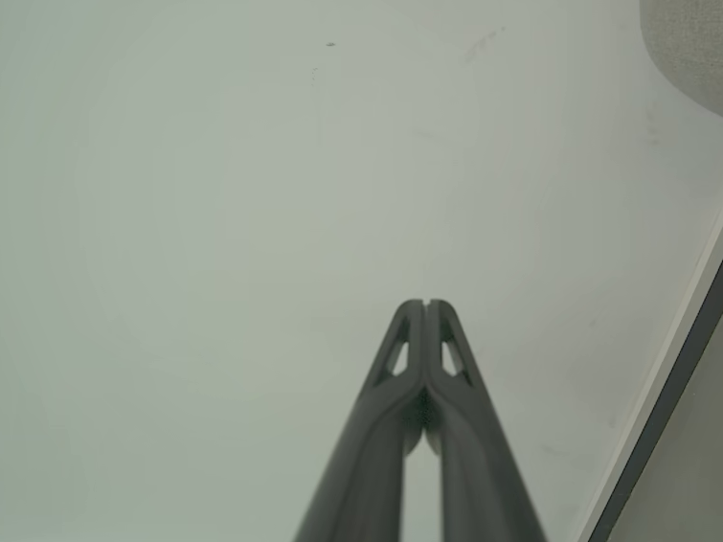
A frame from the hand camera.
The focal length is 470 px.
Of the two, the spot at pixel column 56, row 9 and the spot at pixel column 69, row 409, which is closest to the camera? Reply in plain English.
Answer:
The nearer one is the spot at pixel column 56, row 9.
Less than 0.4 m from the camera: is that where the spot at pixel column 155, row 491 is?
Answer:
no
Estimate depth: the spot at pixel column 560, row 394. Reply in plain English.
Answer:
It's roughly 0.732 m from the lens.
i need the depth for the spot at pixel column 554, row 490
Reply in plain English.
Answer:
0.844 m, roughly.
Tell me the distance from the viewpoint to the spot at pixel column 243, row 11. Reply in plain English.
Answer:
0.518 m or so.
